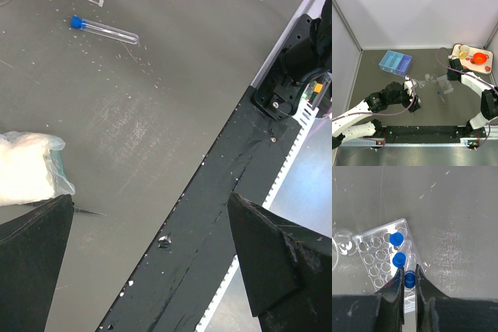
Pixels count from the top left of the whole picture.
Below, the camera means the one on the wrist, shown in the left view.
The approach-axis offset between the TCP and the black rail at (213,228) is 3.8 in.
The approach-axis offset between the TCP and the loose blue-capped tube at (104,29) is 11.3 in.
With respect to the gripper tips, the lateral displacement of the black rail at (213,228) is 3.5 in to the right.
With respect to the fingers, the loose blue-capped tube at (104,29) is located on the left.
